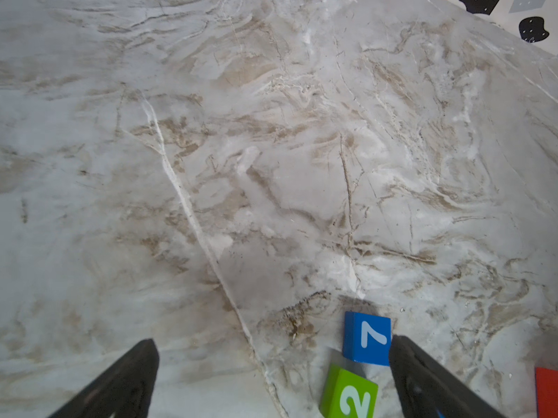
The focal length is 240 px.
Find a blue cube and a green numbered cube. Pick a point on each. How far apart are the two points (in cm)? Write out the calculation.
Blue cube: at (366, 346), depth ≈ 16.5 cm
Green numbered cube: at (350, 392), depth ≈ 15.5 cm
Gap in the image plane ≈ 2.8 cm
Depth gap = 16.5 - 15.5 = 1.0 cm
Total distance = sqrt(gap in the image plane^2 + depth gap^2) = sqrt(2.8^2 + 1.0^2) = 3.0 cm
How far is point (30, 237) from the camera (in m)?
0.159
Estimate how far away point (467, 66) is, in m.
0.305
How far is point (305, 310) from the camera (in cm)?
17.9
